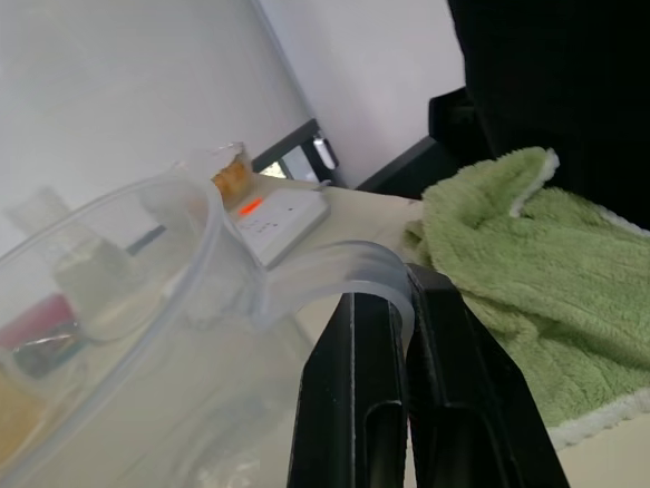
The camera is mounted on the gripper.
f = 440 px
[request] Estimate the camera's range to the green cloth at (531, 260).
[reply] Around 10.3 in.
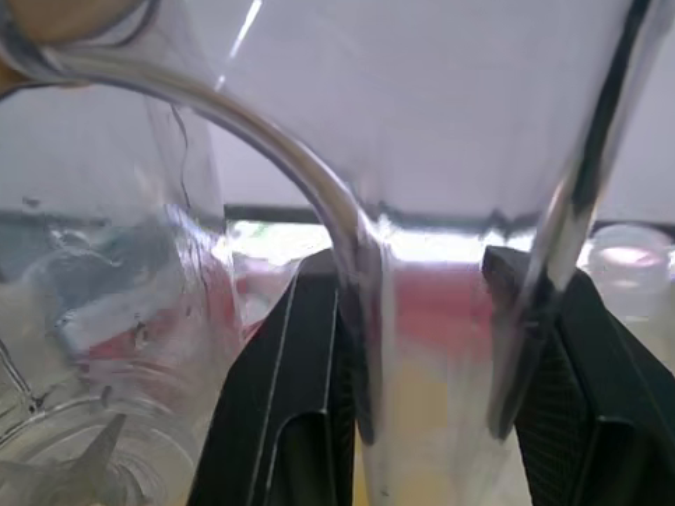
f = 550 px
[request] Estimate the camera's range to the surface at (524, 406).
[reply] Around 3.0 in.
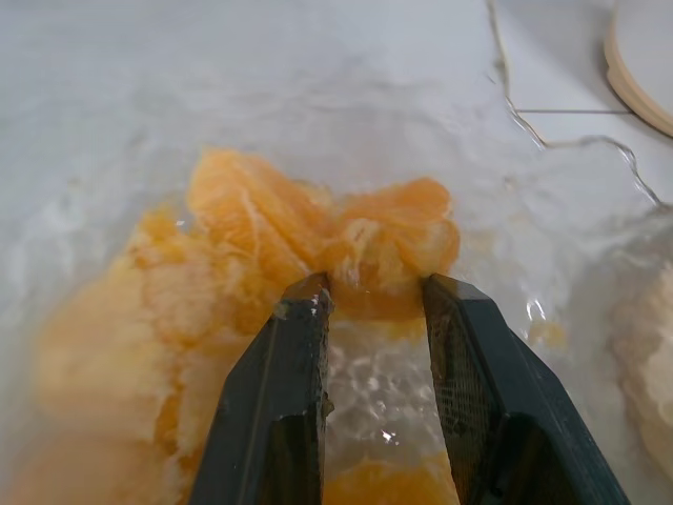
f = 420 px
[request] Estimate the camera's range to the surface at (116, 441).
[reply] Around 3.3 in.
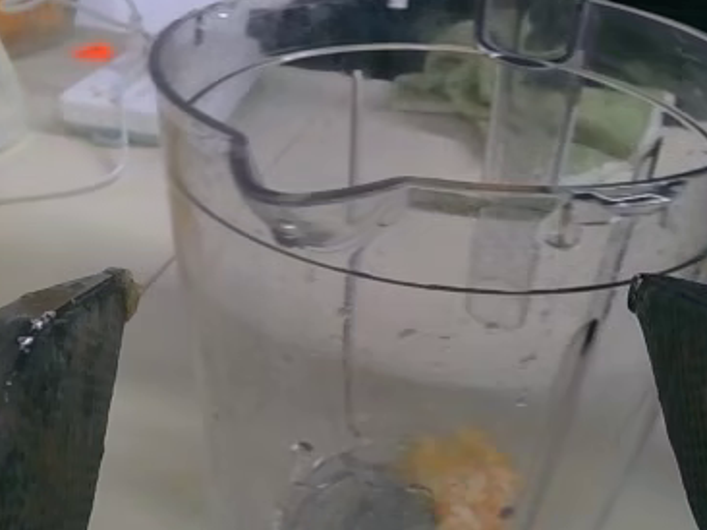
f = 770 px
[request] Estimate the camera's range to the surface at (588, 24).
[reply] Around 7.8 in.
